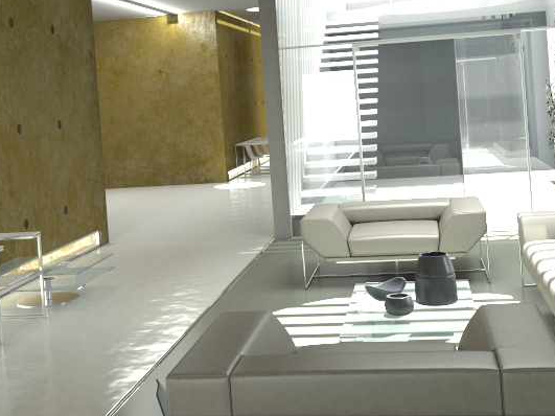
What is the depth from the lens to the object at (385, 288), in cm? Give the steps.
Edge pixels: (366, 291), (406, 282)
Real span across the line of sight ≈ 26.8 cm
Apparent span = √((406 - 366)² + (291 - 282)²) = 41 px
Focal length ≈ 930 px
Depth = focal length · real span / apparent span = 930 · 26.8 / 41 = 607.9 cm
